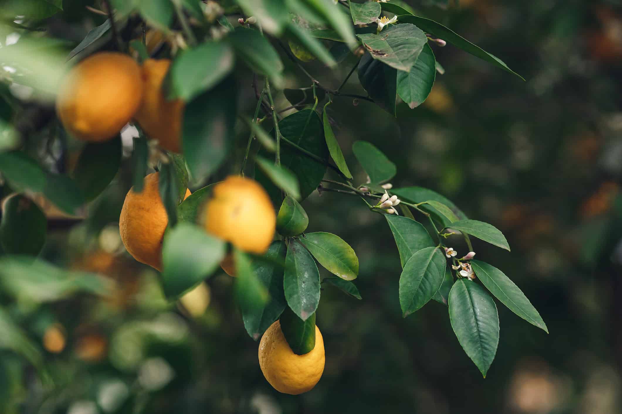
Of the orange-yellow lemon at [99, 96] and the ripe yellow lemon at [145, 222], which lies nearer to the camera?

orange-yellow lemon

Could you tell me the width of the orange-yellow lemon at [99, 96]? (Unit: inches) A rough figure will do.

3

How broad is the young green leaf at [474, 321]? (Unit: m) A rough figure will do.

0.04

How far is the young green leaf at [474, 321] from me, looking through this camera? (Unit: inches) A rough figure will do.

27

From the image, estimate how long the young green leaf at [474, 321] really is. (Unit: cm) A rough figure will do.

9

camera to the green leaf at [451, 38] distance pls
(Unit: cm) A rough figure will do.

72

